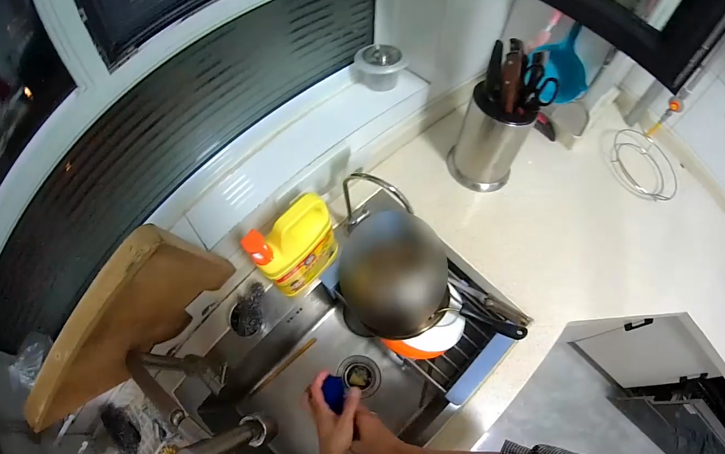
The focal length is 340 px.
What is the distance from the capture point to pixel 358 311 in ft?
2.162

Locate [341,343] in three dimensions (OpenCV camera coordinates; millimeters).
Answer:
(-59, 289, 815)

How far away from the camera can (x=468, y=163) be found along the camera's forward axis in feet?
2.474

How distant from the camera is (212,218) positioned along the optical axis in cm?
218.9

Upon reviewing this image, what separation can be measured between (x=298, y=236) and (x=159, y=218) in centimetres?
31.0

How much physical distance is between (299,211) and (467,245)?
409 mm

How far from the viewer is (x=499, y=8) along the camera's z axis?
67.3cm

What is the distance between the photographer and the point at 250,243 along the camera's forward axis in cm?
45.5

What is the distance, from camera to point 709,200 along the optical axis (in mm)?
675

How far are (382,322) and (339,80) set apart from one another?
52.3 cm

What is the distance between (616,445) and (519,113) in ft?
5.532

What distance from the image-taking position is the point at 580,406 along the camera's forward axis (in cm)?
115.3

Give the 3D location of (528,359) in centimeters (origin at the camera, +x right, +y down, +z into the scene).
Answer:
(32.8, 26.5, 58.0)

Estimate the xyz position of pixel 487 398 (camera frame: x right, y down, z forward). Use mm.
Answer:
(230, 328, 552)

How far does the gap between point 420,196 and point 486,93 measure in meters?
0.281

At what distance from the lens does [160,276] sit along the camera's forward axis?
0.299 metres

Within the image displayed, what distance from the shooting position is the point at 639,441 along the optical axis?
102.6 cm
